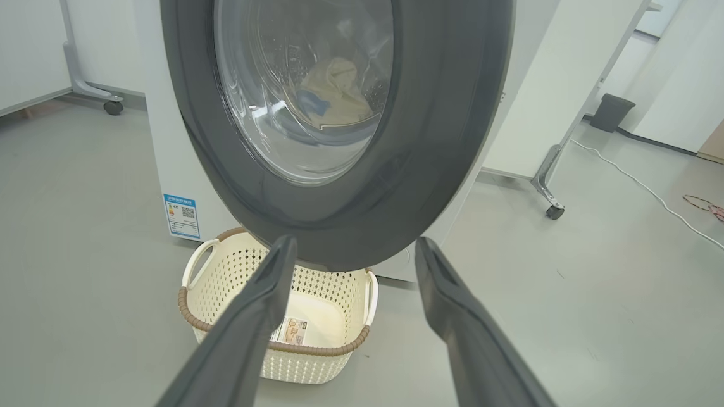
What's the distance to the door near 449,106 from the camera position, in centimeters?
Estimated at 21.3 centimeters.
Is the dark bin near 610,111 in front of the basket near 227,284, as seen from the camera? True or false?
false
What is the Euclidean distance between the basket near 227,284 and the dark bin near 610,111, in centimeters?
Around 367.5 centimeters, point to point.
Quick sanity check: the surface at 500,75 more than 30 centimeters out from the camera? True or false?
false
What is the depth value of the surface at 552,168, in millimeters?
1276 millimeters from the camera.
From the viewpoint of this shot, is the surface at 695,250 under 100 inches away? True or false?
true
